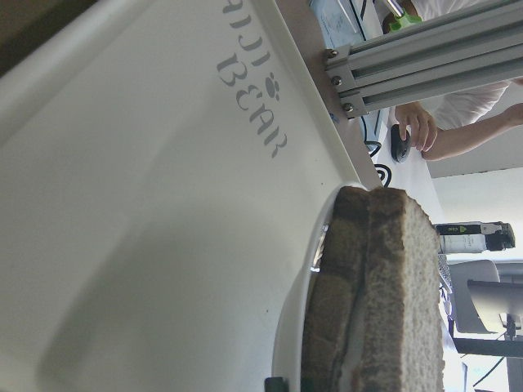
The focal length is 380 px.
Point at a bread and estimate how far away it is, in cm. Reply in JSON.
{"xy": [391, 234], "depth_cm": 14.7}
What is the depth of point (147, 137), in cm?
17.7
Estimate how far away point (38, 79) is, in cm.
13.6
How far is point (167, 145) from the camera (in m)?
0.19
